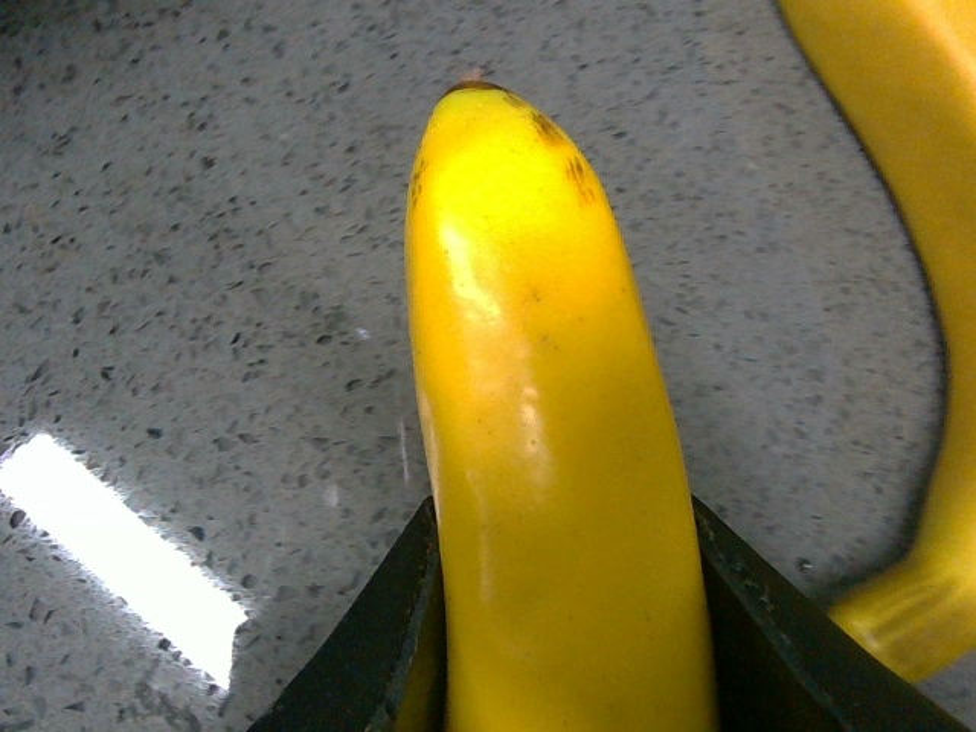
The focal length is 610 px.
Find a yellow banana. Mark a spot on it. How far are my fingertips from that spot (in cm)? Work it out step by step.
Where the fingertips would meet: at (536, 509), depth: about 10.0 cm
Yellow banana: at (577, 613), depth: about 6.9 cm
Forward = object depth - fingertip depth = 6.9 - 10.0 = -3.1 cm
Right of the fingertips: about 0.2 cm
Down from the fingertips: about 0.5 cm
Distance = sqrt(forward^2 + right^2 + down^2) = sqrt((-3.1)^2 + 0.2^2 + 0.5^2) = 3.1 cm
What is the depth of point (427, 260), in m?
0.081
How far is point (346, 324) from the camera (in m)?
0.118
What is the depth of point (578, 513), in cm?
7.1
